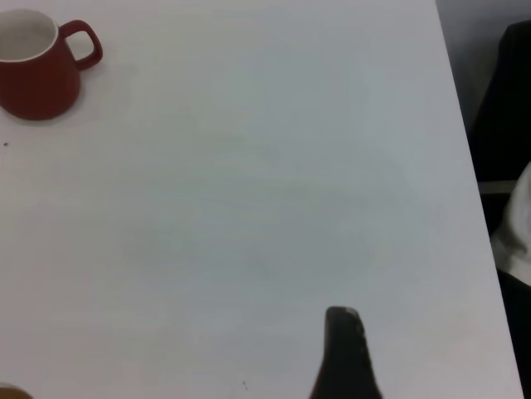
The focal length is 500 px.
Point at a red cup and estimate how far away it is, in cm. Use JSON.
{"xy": [39, 68], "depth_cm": 49.7}
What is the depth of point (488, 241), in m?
0.530
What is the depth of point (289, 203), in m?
0.535
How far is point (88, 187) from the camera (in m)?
0.527
